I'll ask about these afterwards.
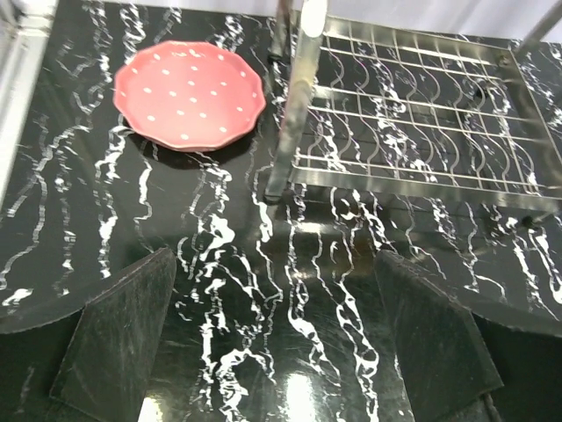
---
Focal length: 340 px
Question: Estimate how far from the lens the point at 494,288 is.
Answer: 0.428 meters

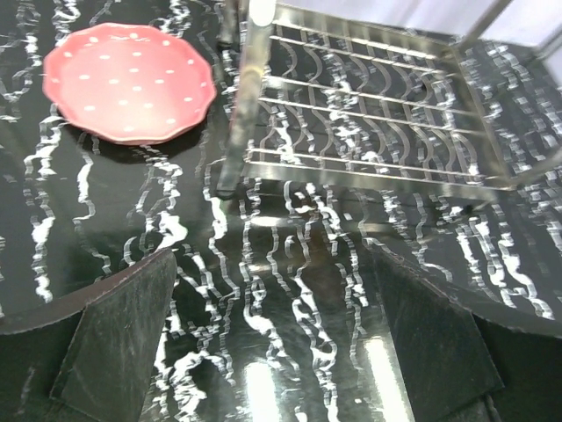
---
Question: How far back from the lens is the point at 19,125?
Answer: 0.383 meters

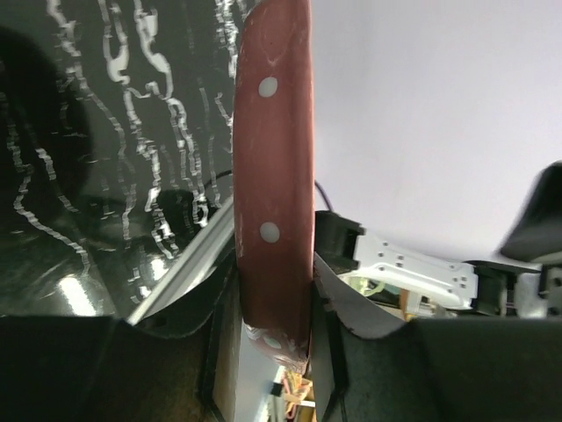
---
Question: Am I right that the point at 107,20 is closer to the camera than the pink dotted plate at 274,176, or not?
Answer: No

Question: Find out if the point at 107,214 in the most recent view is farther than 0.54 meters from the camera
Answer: No

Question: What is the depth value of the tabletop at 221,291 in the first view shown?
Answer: 0.369 meters

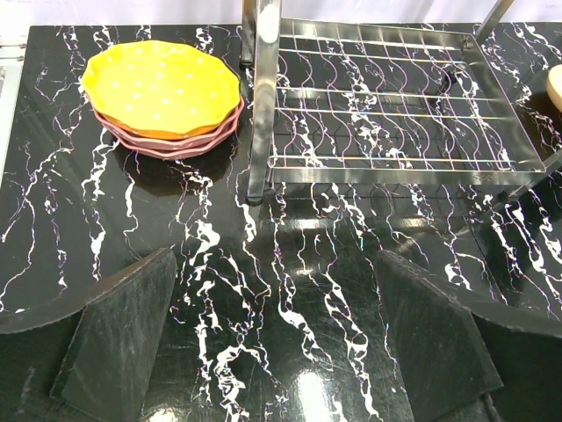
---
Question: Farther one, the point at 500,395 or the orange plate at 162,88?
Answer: The orange plate at 162,88

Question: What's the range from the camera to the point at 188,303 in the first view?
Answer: 0.357 meters

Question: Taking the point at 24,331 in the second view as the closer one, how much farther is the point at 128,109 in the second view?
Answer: 0.358 meters

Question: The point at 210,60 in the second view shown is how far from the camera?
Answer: 0.507 meters

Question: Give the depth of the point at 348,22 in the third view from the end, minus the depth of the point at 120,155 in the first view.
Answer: 0.099 meters

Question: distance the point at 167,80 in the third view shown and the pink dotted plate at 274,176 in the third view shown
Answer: 0.227 meters

